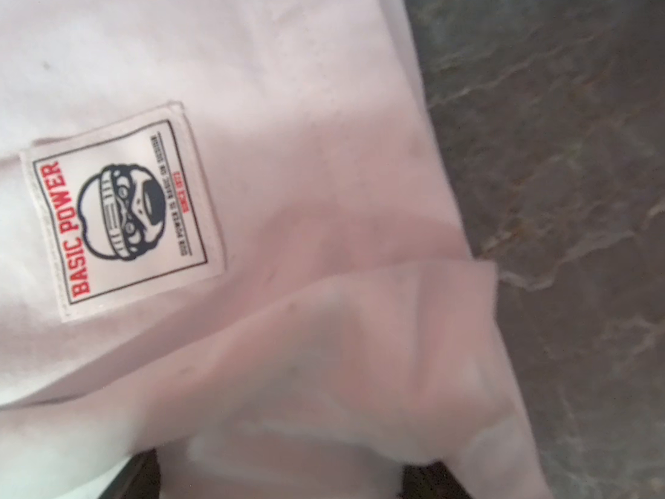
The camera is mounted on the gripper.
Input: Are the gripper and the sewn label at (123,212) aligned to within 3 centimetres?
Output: no
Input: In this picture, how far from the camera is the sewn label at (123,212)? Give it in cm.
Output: 9.3 centimetres
